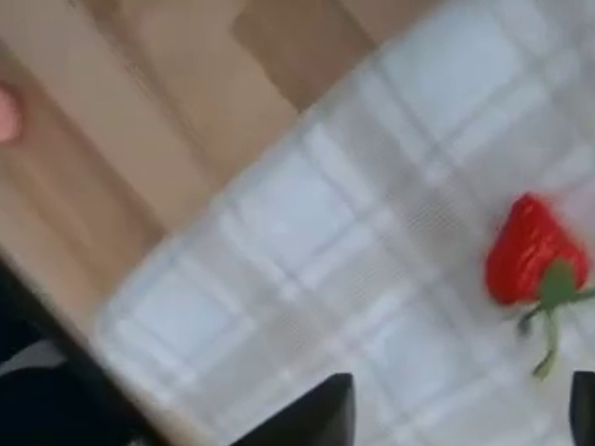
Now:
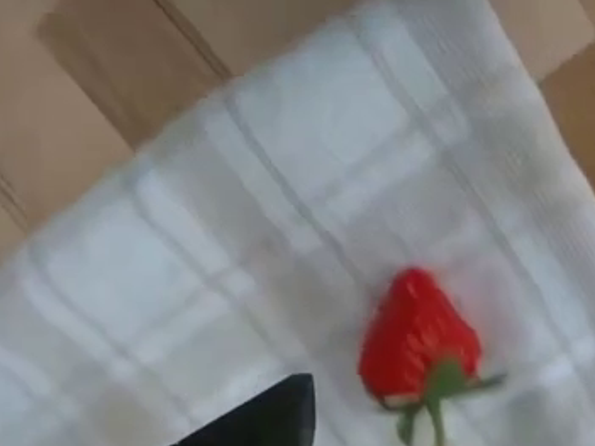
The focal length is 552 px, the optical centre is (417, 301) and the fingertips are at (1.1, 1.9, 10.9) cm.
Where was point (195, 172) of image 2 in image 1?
[351, 122]
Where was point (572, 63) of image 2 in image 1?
out of view
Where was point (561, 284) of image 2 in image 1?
out of view
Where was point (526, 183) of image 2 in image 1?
out of view
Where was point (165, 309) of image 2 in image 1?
[325, 239]
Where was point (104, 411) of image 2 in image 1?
[277, 327]
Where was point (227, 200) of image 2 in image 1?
[375, 145]
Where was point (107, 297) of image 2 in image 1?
[282, 231]
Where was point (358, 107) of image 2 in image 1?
[482, 57]
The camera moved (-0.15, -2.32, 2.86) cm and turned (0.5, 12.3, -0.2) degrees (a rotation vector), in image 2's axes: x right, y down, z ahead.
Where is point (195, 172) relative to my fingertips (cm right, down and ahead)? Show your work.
In image 1: (351, 122)
Lens distortion: small
With the camera's turn undone = (351, 122) rotated by (-0.5, -12.3, 0.2) degrees = (227, 118)
Parallax in y = 118 - 172 = -54 px
Pixels from centre = 118 - 301 = -183 px
Depth = (focal length · move down - pixels from centre · move ahead) / parallax = (552 · (-2.32) - (-183) · 2.86) / (-54) = (-1280.64 - (-523.38)) / (-54) = -757.26 / (-54) = 14.0 cm
Right of the camera = (x - centre x) · depth / focal length = (195 - 417) · 14.0 / 552 = -5.6 cm
Down from the camera = (y - centre y) · depth / focal length = (172 - 301) · 14.0 / 552 = -3.3 cm
From the fingertips = (right, down, depth) - fingertips = (-5.6, -3.3, 14.0) - (1.1, 1.9, 10.9) = (-6.7, -5.2, 3.1) cm
If I closed now, would that point be between the fingertips? no
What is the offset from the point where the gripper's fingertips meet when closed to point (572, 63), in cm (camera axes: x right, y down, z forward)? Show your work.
In image 1: out of view, so can't triangulate
Depth ≈ 15.3 cm
Right of the camera = (x - centre x) · depth / focal length = (572 - 417) · 15.3 / 552 = 4.3 cm
Down from the camera = (y - centre y) · depth / focal length = (63 - 301) · 15.3 / 552 = -6.6 cm
From the fingertips = (right, down, depth) - fingertips = (4.3, -6.6, 15.3) - (1.1, 1.9, 10.9) = (3.2, -8.5, 4.4) cm
If I closed now, would that point be between the fingertips? no
